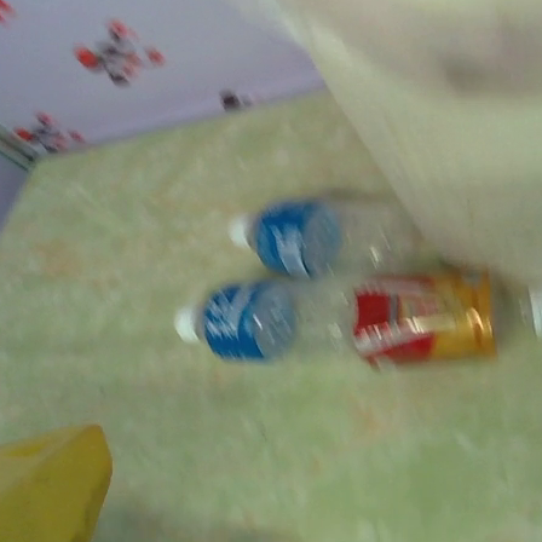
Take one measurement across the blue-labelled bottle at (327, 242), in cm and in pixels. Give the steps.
Actual size ≈ 6.2 cm
Endpoints: (324, 198), (329, 272)
Apparent size = √((329 − 324)² + (272 − 198)²) = 74 px
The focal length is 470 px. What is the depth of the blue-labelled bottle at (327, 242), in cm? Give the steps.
Distance from the camera = focal length × actual size ÷ apparent size = 470 × 6.2 ÷ 74 = 39.4 cm
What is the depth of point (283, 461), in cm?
35.3
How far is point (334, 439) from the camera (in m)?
0.346
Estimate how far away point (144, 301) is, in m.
0.489
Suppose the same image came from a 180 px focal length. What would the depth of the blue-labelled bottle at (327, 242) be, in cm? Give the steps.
Distance from the camera = focal length × actual size ÷ apparent size = 180 × 6.2 ÷ 74 = 15.1 cm
